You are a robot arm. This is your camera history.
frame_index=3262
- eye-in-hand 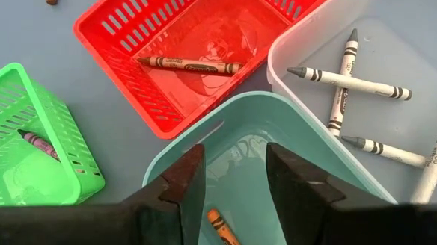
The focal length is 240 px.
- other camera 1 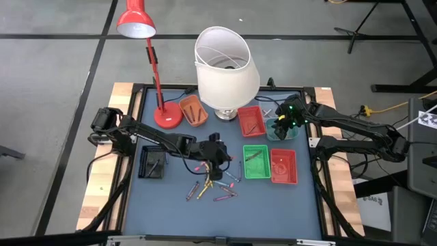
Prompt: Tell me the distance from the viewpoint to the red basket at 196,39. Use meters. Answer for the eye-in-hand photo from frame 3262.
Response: 0.213

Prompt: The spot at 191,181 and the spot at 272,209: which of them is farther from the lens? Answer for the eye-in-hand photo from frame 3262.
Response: spot at 272,209

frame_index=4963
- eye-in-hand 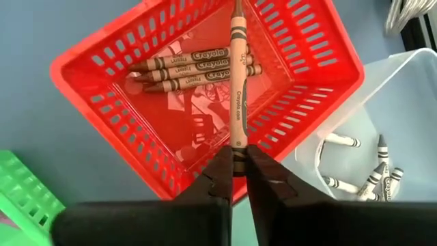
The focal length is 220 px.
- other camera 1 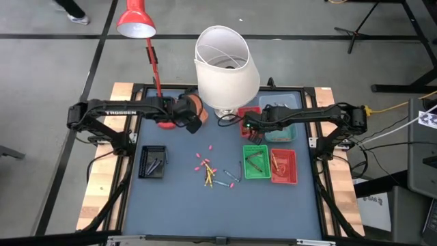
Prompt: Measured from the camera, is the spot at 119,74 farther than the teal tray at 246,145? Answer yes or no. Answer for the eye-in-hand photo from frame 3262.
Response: No.

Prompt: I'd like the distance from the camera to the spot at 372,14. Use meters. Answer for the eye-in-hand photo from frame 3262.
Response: 0.198

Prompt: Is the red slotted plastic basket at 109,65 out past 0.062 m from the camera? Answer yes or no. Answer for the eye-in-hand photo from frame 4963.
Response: Yes.

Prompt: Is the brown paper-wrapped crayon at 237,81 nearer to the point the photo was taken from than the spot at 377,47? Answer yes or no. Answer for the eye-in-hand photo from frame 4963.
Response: Yes.

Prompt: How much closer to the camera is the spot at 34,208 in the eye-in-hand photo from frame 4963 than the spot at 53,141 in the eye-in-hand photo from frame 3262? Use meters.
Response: 0.042

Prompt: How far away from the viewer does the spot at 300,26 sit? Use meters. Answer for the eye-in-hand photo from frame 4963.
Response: 0.160

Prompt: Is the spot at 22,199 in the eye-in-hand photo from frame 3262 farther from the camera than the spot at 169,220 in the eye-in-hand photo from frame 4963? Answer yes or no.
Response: Yes.

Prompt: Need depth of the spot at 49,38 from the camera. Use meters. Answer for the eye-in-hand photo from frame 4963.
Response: 0.142

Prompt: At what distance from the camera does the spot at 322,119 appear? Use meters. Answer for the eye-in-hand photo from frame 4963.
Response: 0.142

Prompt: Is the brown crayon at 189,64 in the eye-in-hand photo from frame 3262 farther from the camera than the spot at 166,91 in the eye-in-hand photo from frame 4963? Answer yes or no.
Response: Yes.

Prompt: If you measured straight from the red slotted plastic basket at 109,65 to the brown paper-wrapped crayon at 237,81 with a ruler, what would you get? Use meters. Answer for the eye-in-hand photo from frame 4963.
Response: 0.076

